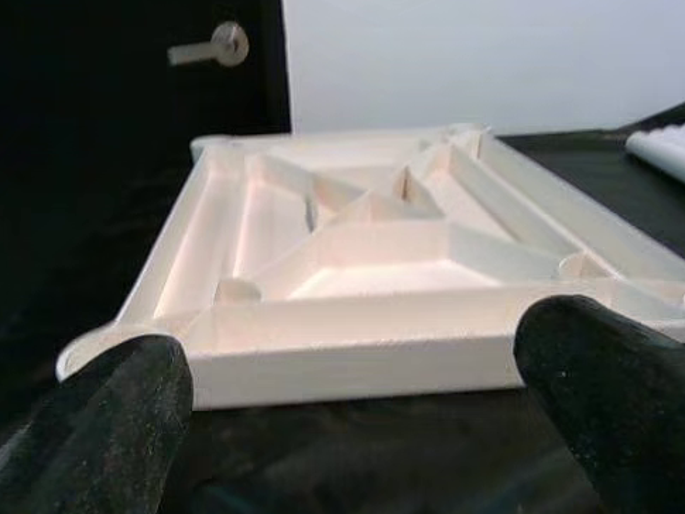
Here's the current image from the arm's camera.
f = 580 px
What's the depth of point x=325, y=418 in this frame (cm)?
Point x=325, y=418 has a depth from the camera of 28.3 cm.
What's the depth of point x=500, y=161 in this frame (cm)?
Point x=500, y=161 has a depth from the camera of 58.4 cm.
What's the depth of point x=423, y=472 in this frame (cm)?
Point x=423, y=472 has a depth from the camera of 25.4 cm.
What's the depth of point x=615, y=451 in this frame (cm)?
Point x=615, y=451 has a depth from the camera of 7.9 cm.
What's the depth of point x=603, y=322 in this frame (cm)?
Point x=603, y=322 has a depth from the camera of 8.8 cm.
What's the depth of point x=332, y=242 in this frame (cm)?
Point x=332, y=242 has a depth from the camera of 41.9 cm.
